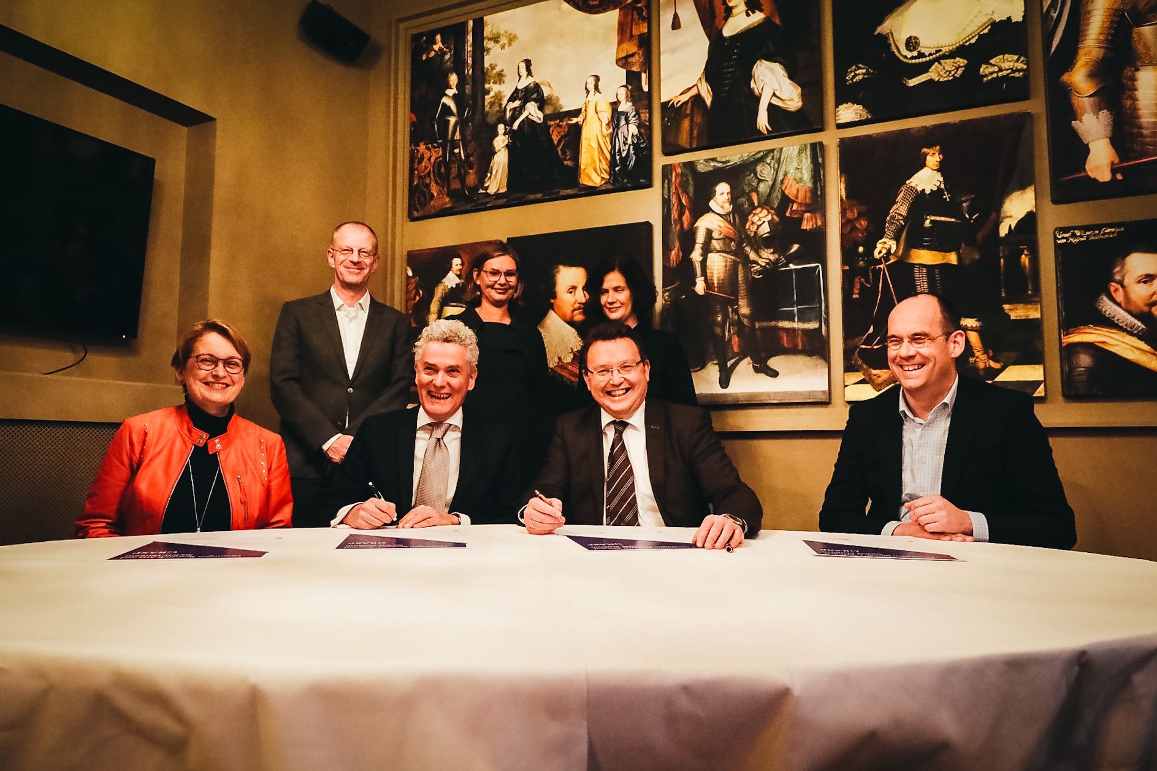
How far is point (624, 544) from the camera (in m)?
1.65
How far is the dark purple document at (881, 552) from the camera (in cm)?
156.0
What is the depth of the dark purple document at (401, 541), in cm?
165.8
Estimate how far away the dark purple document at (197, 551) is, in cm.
147.0
